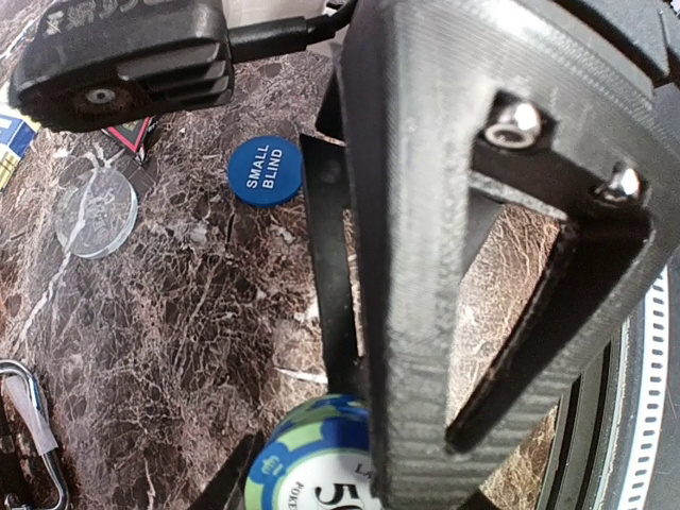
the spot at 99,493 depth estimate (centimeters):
15.5
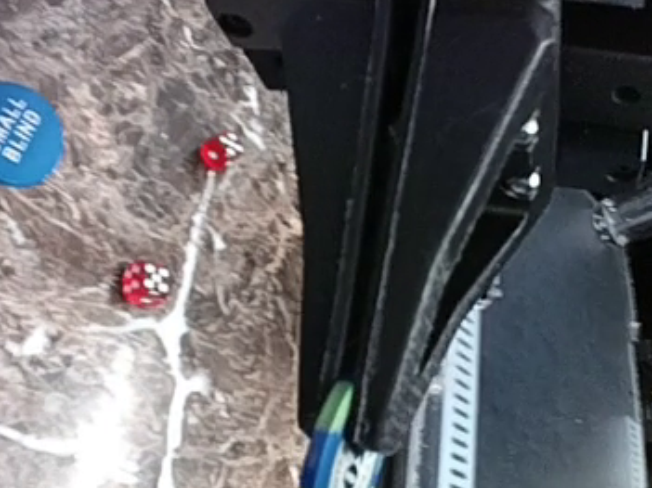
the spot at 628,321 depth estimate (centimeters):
78.7
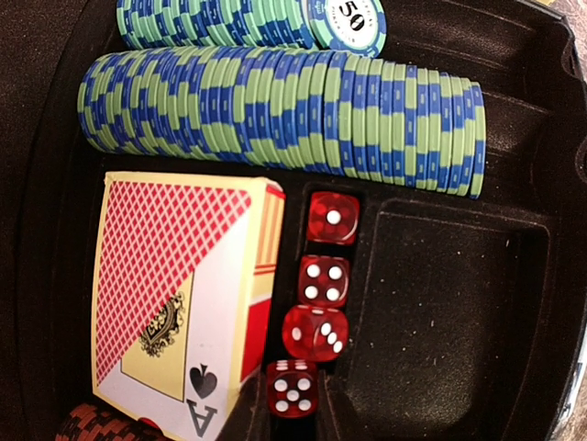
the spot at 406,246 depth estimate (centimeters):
11.1
